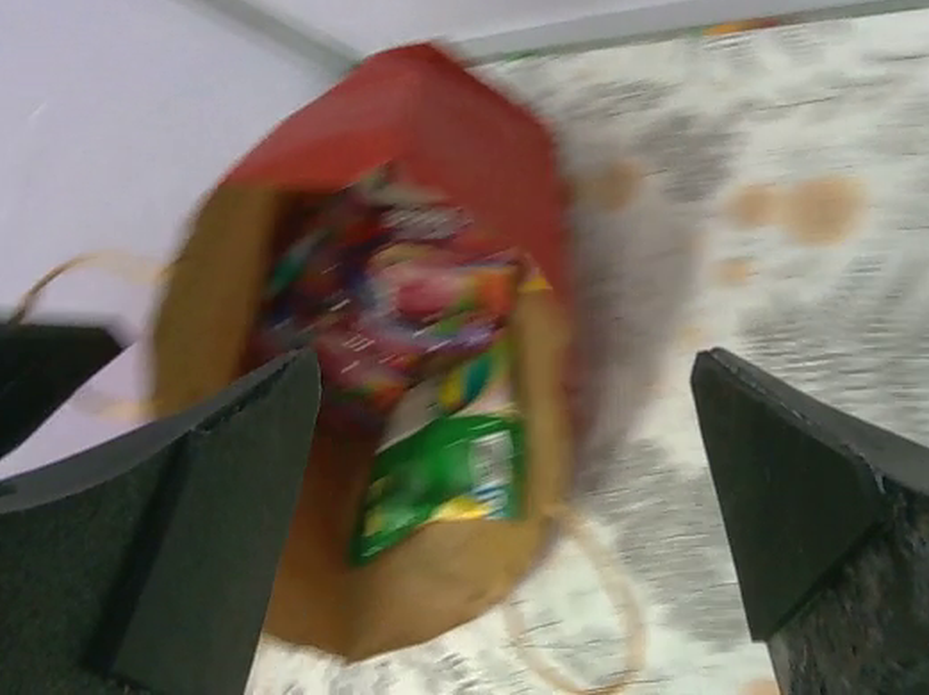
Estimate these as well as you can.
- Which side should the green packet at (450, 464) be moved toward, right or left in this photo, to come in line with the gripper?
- Right
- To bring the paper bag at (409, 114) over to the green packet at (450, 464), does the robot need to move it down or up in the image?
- Down
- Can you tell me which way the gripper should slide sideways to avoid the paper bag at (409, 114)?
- Right
